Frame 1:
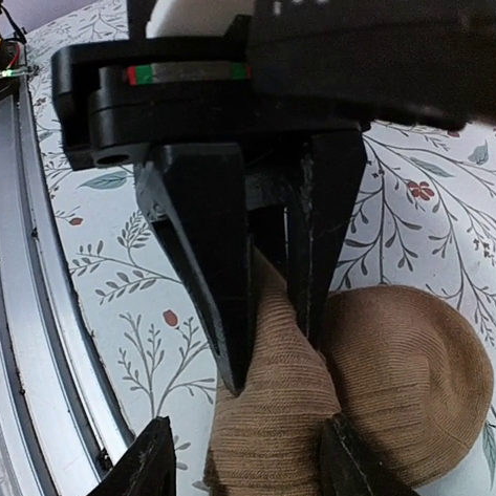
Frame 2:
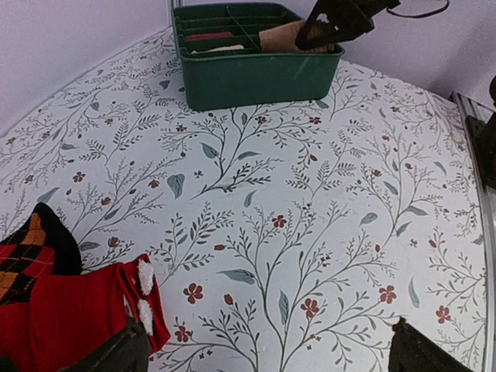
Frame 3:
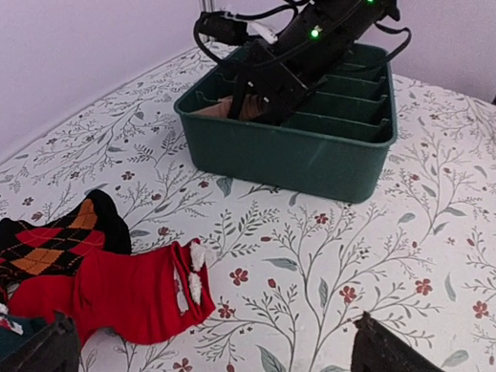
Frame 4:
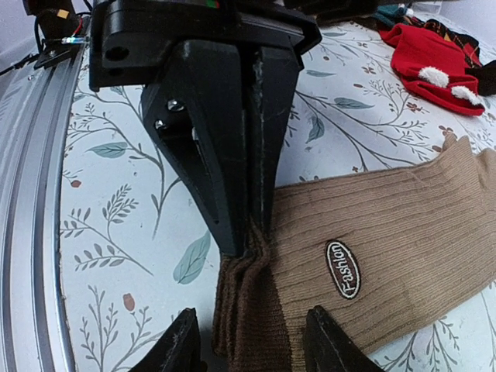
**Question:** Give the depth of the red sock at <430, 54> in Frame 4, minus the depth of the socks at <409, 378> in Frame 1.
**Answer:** 95 mm.

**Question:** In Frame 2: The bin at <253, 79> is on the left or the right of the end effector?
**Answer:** Left.

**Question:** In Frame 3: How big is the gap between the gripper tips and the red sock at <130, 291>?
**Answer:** Approximately 186 mm.

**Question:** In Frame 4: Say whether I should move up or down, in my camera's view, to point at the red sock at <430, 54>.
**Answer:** Up.

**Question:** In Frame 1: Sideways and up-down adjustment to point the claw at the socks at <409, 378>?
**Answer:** Right by 55 mm; up by 2 mm.

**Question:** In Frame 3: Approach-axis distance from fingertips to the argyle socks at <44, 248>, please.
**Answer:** Approximately 178 mm.

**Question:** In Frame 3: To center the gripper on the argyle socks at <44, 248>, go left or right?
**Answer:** Left.

